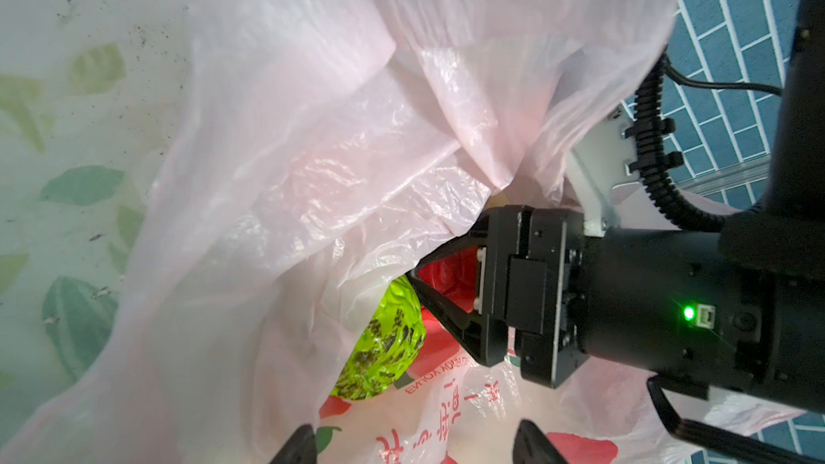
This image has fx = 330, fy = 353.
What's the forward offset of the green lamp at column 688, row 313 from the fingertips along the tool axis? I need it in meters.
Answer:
0.011
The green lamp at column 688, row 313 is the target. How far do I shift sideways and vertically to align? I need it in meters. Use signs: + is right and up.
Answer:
[+0.076, +0.031]
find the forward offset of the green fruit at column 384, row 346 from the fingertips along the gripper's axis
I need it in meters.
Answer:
0.058
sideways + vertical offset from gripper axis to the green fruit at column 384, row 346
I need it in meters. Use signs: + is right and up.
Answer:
[-0.012, -0.022]
